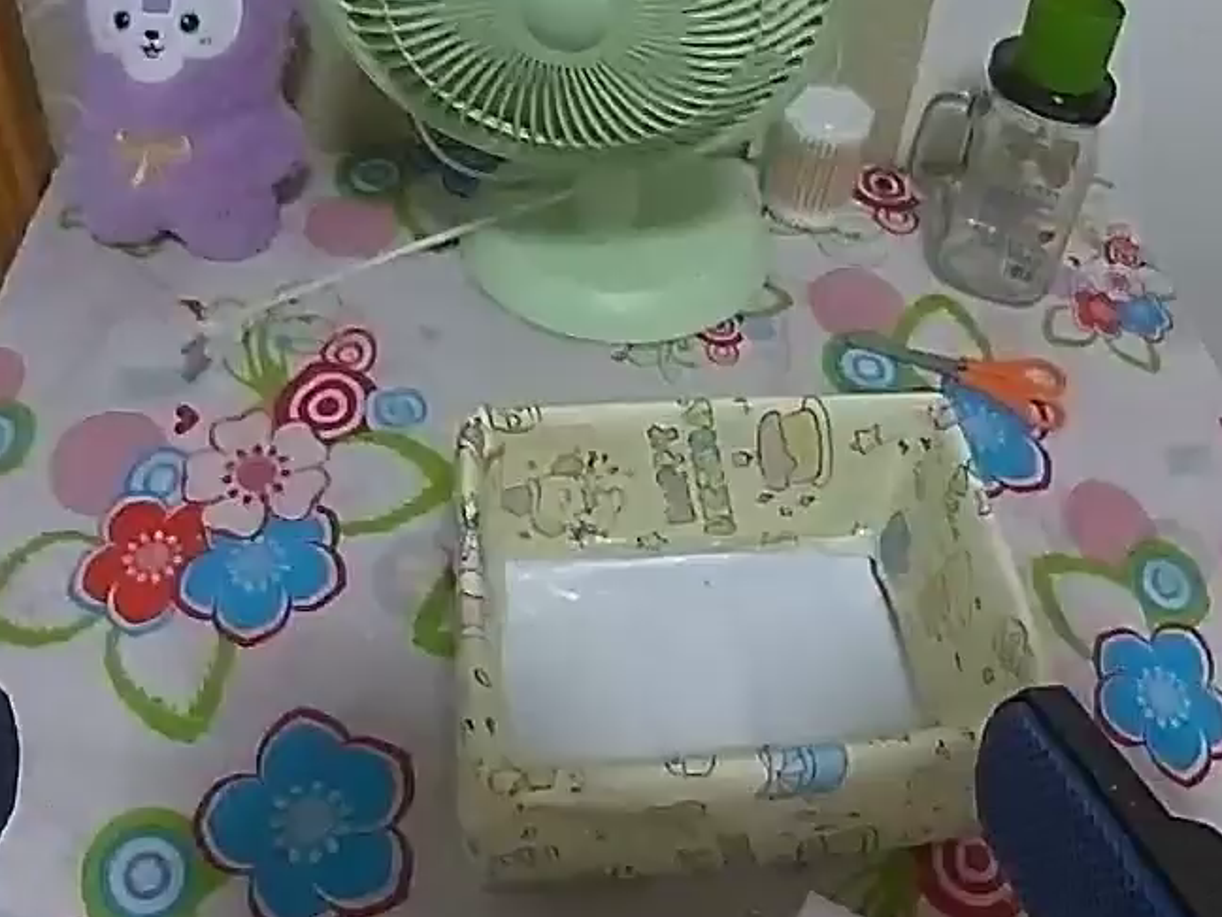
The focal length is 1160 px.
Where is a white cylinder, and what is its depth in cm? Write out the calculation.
Pixel: (823, 163)
Edges: (791, 226), (837, 86)
Span in the image = sqrt((837 - 791)^2 + (226 - 86)^2) = 147 px
True span: about 8.9 cm
Distance from the camera = focal length * true span / span in the image = 1160 * 8.9 / 147 = 70.2 cm
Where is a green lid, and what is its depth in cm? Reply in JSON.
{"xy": [1073, 34], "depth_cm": 52.0}
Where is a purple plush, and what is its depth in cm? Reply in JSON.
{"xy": [176, 55], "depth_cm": 58.4}
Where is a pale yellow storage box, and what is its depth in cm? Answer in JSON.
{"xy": [987, 595], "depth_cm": 38.7}
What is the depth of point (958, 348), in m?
0.604
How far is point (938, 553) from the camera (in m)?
0.430
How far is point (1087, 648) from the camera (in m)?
0.464
